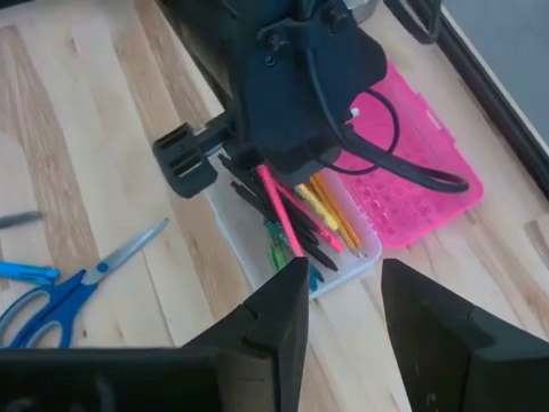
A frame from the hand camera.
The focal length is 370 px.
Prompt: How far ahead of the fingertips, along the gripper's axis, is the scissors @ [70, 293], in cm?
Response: 22.1 cm.

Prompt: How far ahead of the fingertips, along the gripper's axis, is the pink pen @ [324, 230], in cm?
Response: 27.0 cm.

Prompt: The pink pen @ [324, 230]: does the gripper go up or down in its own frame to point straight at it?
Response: Down.

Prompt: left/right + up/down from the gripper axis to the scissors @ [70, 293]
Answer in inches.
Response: 10.0 in left, 6.0 in down.

